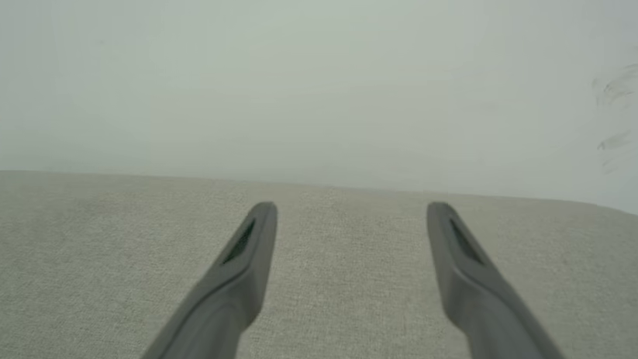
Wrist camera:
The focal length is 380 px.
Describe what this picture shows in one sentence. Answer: Two dark gripper fingers are held apart in front of an empty, speckled grey surface, with a pale wall behind it that has a few dark scuff marks on the right.
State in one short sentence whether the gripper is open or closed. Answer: The gripper is open.
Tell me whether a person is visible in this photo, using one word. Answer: No
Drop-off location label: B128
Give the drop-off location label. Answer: B128
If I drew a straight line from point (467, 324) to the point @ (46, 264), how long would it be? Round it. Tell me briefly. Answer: Close to 16 inches.
